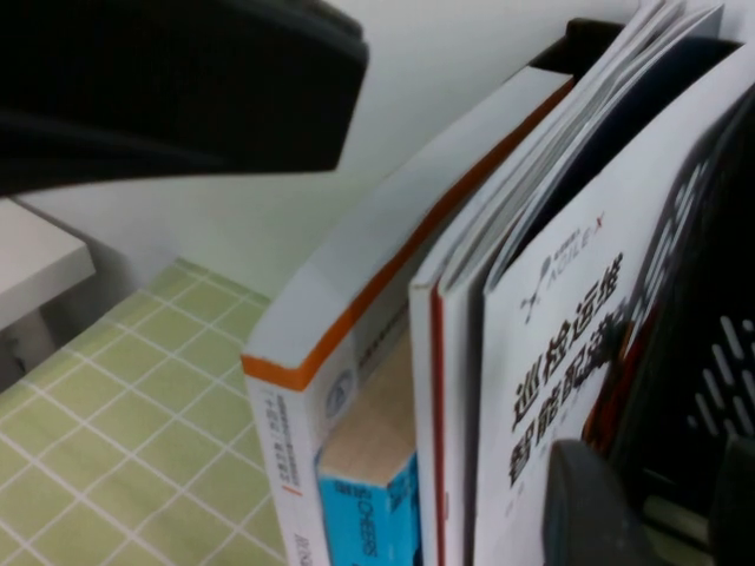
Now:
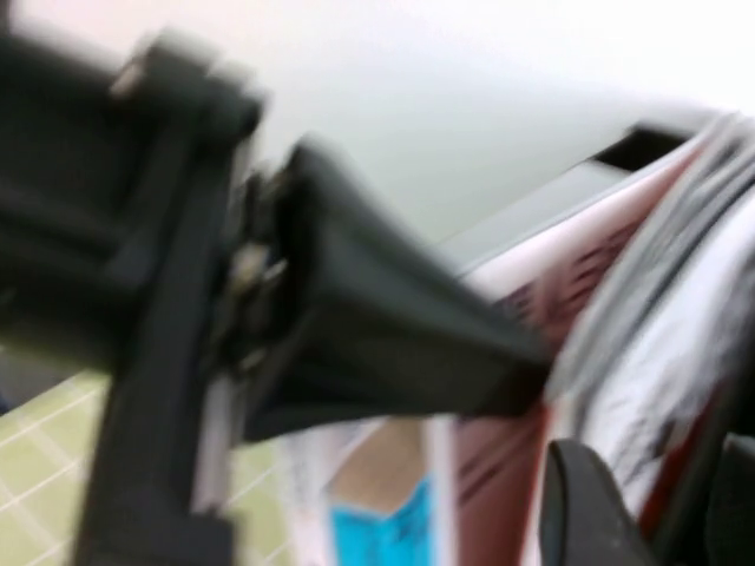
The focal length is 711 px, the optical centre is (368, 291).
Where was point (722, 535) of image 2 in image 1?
on the gripper
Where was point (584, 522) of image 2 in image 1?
on the gripper
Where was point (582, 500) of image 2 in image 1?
on the gripper
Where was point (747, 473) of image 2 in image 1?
on the gripper
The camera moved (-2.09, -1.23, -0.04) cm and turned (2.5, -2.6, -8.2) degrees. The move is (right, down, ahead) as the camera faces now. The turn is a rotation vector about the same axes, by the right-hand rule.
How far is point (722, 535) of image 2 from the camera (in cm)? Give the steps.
Match in image 1: it moves with the camera, so can't triangulate
Depth by eye ≈ 11.4 cm
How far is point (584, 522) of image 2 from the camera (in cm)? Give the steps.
Match in image 1: it moves with the camera, so can't triangulate
Depth by eye ≈ 8.5 cm
